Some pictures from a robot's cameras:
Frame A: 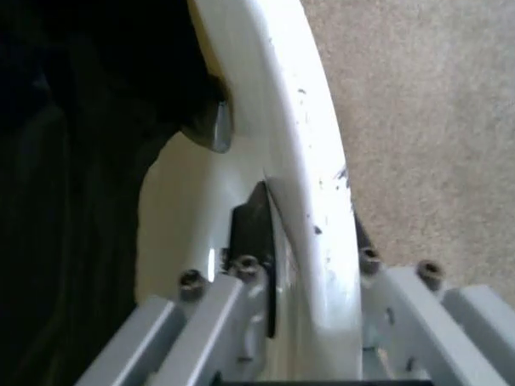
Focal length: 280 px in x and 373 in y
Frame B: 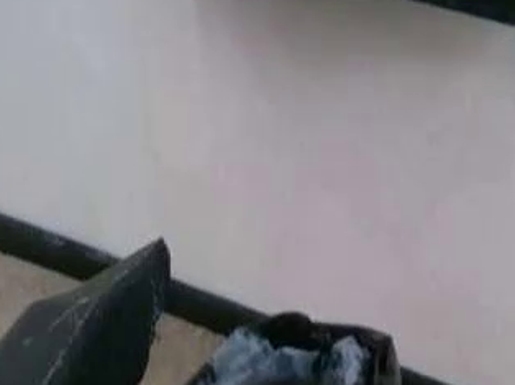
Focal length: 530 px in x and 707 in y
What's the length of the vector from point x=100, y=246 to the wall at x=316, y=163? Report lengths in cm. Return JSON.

{"result_cm": 34.0}

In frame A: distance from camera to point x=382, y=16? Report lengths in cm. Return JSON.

{"result_cm": 34.4}

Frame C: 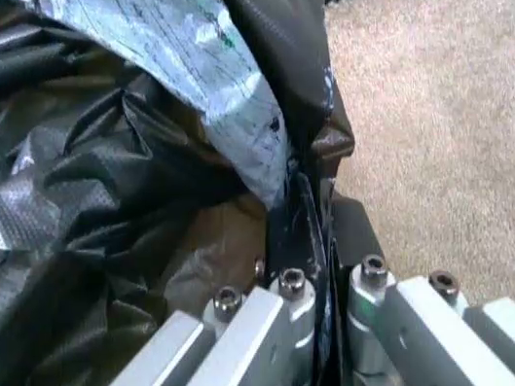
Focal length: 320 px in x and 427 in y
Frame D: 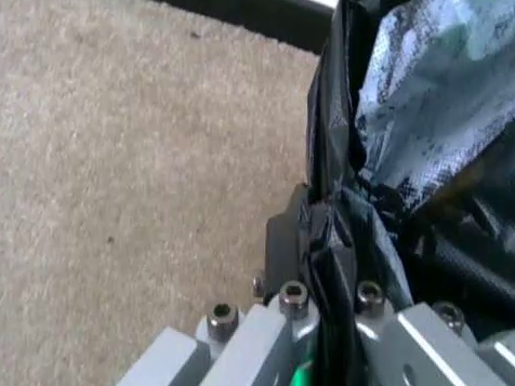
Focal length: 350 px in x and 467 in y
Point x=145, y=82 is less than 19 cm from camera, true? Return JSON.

{"result": false}

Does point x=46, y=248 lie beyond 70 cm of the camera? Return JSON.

{"result": false}

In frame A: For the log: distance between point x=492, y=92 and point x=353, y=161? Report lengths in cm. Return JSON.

{"result_cm": 17.9}

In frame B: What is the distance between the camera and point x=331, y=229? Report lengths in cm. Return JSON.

{"result_cm": 55.9}

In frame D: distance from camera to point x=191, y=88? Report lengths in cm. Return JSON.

{"result_cm": 39.9}

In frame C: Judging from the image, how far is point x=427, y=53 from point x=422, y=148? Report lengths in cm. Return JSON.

{"result_cm": 11.9}

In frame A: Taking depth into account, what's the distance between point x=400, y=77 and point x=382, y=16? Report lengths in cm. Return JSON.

{"result_cm": 6.1}

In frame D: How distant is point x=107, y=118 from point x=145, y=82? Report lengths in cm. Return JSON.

{"result_cm": 5.2}

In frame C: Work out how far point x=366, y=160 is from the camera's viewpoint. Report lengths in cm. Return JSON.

{"result_cm": 37.3}

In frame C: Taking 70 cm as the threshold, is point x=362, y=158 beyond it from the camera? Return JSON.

{"result": false}

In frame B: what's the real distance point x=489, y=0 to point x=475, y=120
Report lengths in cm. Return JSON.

{"result_cm": 9.4}

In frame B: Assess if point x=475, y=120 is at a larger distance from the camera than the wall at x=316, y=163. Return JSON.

{"result": false}

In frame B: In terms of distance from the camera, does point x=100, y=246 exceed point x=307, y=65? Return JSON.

{"result": true}

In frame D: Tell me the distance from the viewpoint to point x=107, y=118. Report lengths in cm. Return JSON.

{"result_cm": 36.2}

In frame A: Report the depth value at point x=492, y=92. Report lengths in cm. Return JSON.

{"result_cm": 33.7}

